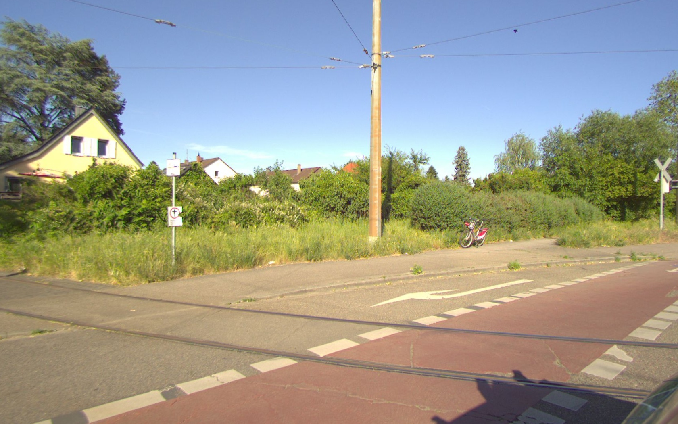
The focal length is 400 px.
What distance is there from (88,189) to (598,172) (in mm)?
34773

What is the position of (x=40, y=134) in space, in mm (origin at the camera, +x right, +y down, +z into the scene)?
(-26920, -6752, 35649)

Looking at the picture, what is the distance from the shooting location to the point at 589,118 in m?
37.0

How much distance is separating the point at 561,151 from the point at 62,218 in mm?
37395

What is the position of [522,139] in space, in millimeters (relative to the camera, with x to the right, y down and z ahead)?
(24054, -9174, 52978)

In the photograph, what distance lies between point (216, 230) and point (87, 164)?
21.6 meters

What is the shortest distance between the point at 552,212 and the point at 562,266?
1073 cm

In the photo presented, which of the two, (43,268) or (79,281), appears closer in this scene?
(79,281)

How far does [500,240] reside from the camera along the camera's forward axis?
17.2 meters

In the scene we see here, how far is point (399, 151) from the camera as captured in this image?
23518 mm

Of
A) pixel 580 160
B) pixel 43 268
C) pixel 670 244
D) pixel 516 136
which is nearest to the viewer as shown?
pixel 43 268

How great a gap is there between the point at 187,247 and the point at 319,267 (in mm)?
3157

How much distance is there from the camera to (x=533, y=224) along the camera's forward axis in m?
20.4

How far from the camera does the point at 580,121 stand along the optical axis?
3735cm

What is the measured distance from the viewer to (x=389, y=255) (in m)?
12.0

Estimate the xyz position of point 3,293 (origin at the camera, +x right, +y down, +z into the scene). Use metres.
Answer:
(-6.08, 1.42, 7.16)

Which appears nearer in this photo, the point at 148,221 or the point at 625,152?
the point at 148,221

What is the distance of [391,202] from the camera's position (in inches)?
807

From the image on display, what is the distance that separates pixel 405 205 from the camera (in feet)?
68.5

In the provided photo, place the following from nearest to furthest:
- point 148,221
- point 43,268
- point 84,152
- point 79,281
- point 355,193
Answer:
point 79,281 < point 43,268 < point 148,221 < point 355,193 < point 84,152

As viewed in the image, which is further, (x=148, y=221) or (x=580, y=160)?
(x=580, y=160)

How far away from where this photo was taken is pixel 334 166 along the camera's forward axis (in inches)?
891

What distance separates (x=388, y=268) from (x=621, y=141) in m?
34.3
